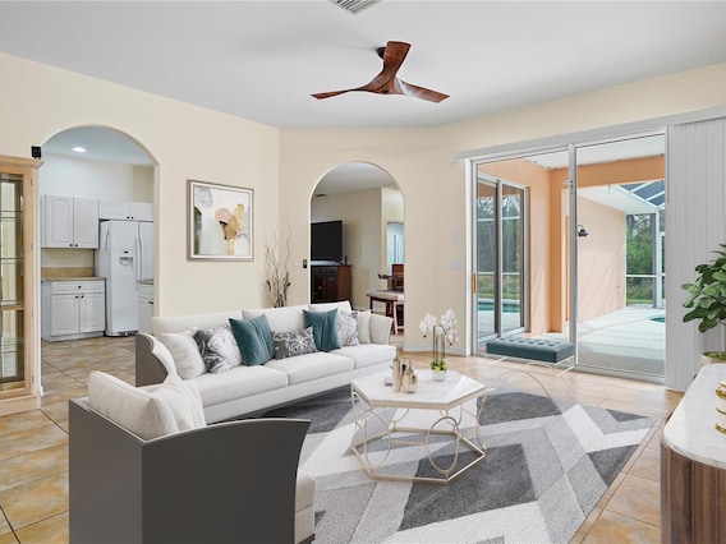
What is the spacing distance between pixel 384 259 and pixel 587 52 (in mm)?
6614

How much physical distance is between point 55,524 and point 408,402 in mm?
1773

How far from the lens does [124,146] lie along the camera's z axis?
264 inches

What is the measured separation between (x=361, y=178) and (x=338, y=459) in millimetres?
6895

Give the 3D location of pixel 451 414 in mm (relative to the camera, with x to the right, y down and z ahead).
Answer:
(693, 1108, 3574)

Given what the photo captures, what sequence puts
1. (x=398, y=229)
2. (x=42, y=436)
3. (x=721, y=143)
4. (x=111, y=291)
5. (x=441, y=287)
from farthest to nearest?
(x=398, y=229)
(x=111, y=291)
(x=441, y=287)
(x=721, y=143)
(x=42, y=436)

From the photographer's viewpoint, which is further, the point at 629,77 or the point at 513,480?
the point at 629,77

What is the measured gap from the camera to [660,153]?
4645 mm

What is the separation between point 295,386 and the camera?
3541mm

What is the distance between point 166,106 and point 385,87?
8.63ft

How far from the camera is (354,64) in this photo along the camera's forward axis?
4.09 m

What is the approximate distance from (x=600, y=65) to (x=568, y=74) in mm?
282

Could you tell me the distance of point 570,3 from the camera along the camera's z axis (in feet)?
10.0

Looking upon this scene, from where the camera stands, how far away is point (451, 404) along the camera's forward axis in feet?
8.43

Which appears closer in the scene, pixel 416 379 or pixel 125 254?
pixel 416 379

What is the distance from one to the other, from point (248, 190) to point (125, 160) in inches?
126

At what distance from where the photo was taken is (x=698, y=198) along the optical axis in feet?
13.4

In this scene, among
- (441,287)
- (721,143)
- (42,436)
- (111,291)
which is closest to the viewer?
(42,436)

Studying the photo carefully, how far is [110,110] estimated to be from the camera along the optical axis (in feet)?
15.2

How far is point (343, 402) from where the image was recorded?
3871mm

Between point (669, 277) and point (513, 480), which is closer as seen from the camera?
point (513, 480)

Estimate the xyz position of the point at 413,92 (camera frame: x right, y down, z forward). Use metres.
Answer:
(0.43, -1.53, 3.93)

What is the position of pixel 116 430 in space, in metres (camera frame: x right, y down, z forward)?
(-0.76, 0.49, 1.45)
